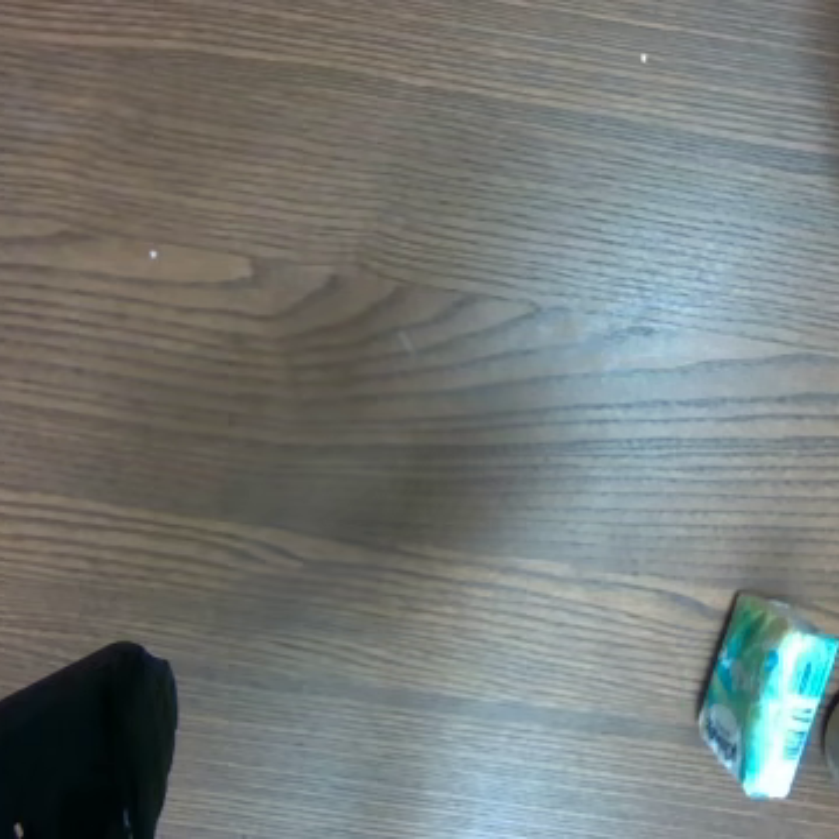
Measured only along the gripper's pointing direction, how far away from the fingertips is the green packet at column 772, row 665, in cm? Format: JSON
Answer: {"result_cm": 18}
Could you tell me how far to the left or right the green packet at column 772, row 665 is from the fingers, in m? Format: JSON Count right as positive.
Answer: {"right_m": 0.11}
